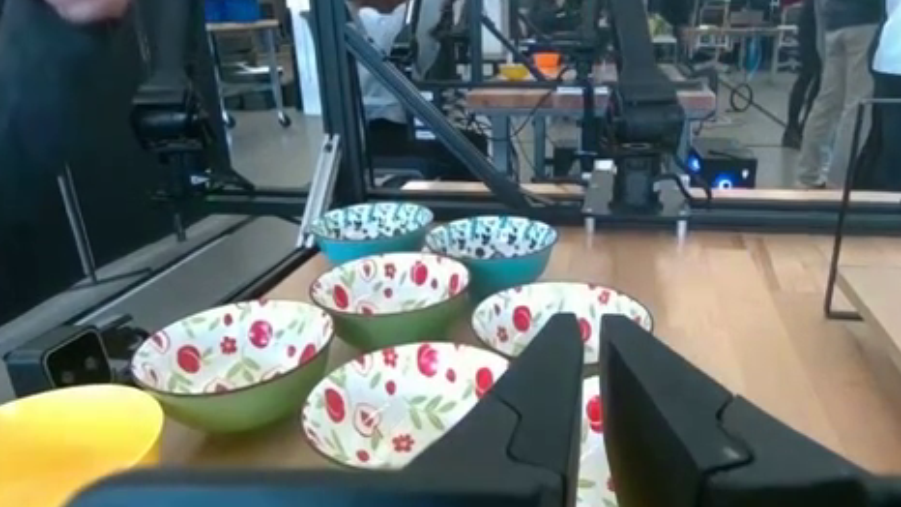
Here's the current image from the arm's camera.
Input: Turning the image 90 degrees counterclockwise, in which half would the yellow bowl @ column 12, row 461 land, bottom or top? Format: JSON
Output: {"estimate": "bottom"}
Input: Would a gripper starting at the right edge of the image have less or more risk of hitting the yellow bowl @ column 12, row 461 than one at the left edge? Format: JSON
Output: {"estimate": "less"}
